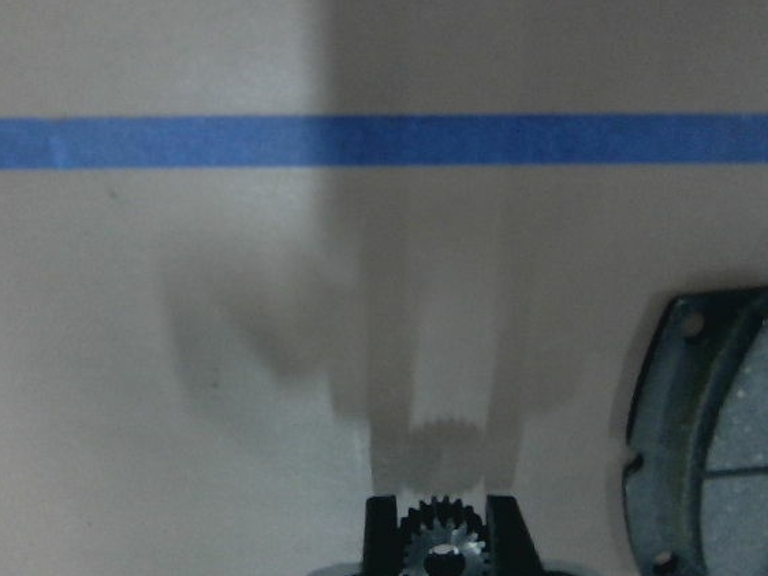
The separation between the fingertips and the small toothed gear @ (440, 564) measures 1.1 centimetres.
